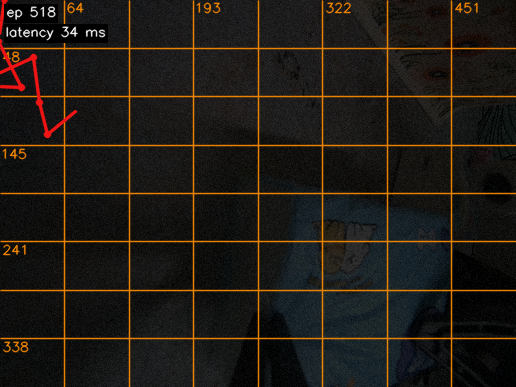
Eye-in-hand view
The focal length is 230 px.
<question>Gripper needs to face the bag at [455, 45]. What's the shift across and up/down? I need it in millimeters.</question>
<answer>Right by 157 millimetres, up by 103 millimetres</answer>
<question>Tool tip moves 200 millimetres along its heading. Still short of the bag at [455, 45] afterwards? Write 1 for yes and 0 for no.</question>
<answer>0</answer>
